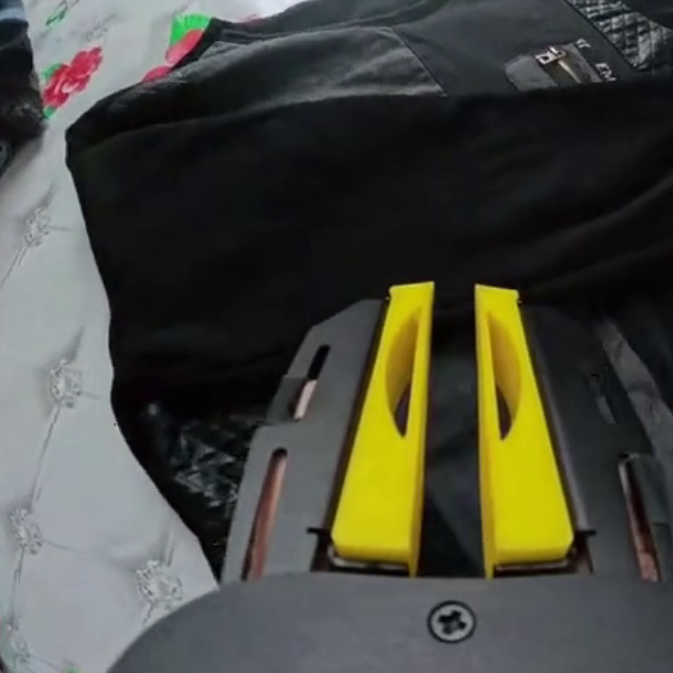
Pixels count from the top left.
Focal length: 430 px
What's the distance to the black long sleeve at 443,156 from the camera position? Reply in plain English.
Along the camera's viewing axis, the black long sleeve at 443,156 is 22.9 centimeters out.
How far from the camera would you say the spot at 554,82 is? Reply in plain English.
The z-distance from the camera to the spot at 554,82 is 23.6 centimeters.
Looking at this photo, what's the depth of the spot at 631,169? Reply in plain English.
Seen from the camera, the spot at 631,169 lies at a depth of 19.8 centimeters.
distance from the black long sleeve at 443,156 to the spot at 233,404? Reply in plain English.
The direct distance between the black long sleeve at 443,156 and the spot at 233,404 works out to 18.3 centimeters.
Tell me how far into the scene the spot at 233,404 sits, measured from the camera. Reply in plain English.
The spot at 233,404 is at a depth of 23.7 centimeters.
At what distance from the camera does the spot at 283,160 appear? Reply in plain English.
The camera's distance to the spot at 283,160 comes out to 24.3 centimeters.
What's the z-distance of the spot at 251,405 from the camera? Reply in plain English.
The photo places the spot at 251,405 at a depth of 23.4 centimeters.
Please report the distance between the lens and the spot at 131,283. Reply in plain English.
The camera's distance to the spot at 131,283 comes out to 24.4 centimeters.
